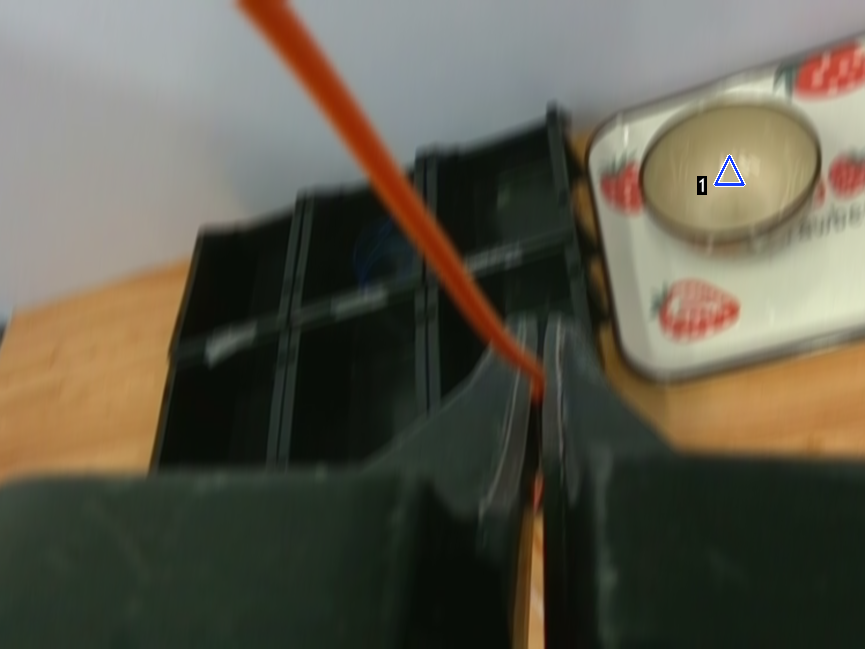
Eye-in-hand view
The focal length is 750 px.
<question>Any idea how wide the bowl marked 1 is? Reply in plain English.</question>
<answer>Best guess: 12.8 centimeters.</answer>
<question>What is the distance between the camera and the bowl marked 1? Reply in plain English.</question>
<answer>Roughly 58.8 centimeters.</answer>
